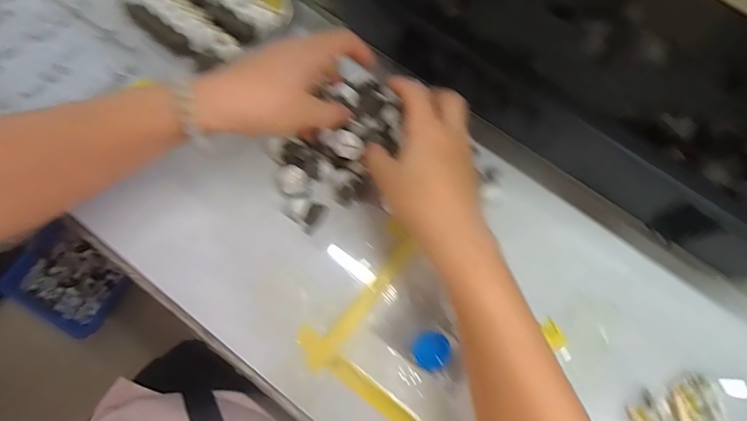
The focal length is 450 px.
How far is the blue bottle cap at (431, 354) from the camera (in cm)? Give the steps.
Endpoints: (431, 330), (431, 372)
Physical size ≈ 3.4 cm
Apparent size = 372 - 330 = 42 px
Distance = focal length × physical size / apparent size = 450 × 3.4 / 42 = 36.4 cm
